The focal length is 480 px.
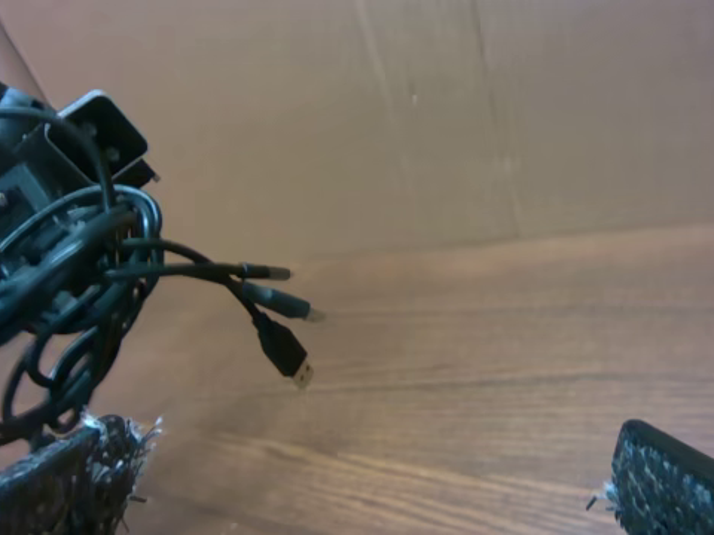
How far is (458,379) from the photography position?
0.466 meters

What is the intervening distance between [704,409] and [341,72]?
554 millimetres

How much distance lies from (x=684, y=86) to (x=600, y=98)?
0.269ft

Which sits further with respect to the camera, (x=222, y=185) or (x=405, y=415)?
(x=222, y=185)

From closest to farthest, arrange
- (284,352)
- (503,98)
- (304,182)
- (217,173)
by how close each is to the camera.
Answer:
(284,352) < (503,98) < (304,182) < (217,173)

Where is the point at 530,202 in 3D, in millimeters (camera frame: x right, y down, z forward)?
(229, -85, 626)

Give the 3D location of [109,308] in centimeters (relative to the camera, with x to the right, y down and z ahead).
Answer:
(-9.6, 1.6, 19.2)

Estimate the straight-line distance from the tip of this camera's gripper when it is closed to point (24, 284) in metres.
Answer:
0.145

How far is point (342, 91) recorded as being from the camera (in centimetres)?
66.2

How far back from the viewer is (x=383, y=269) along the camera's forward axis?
28.21 inches

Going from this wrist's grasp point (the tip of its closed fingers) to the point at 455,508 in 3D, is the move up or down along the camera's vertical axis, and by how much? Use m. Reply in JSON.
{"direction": "down", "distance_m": 0.144}

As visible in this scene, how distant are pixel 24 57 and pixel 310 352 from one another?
2.618 feet

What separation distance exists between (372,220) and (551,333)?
35.3 centimetres

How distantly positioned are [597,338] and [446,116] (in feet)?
1.086

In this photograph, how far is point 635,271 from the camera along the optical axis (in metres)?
0.514

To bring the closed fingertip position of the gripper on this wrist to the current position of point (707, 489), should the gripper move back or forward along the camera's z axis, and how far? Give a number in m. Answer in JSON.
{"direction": "back", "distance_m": 0.028}

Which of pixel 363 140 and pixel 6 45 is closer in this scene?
pixel 363 140

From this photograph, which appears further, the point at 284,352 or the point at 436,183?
the point at 436,183

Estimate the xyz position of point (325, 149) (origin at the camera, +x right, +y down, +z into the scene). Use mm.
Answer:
(-47, -176, 723)

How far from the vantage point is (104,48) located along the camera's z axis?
2.650ft

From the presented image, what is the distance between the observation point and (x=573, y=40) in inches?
20.15

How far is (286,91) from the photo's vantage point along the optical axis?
700 mm

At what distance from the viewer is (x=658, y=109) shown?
0.508 meters

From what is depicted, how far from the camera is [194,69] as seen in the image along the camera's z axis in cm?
75.0

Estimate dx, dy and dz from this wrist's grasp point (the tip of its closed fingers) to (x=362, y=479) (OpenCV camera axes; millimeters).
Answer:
(0, 143, 311)

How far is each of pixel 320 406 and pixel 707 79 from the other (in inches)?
20.61

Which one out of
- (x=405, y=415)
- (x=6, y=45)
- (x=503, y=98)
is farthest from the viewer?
(x=6, y=45)
